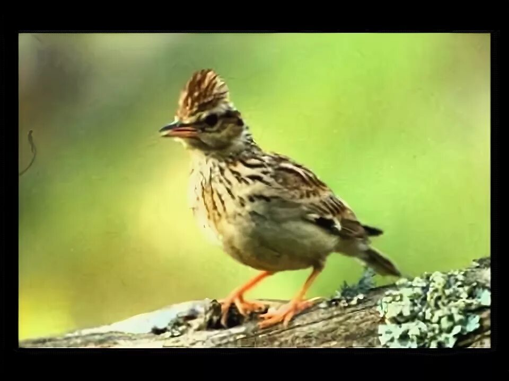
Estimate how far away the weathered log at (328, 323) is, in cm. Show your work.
Opposite edges: (20, 340), (491, 340)
True span ≈ 22.4 cm
Span in pixels = 491 − 20 = 471 px
Focal length ≈ 8260 px
Distance from the camera = focal length × true span ÷ span in pixels = 8260 × 22.4 ÷ 471 = 392.8 cm
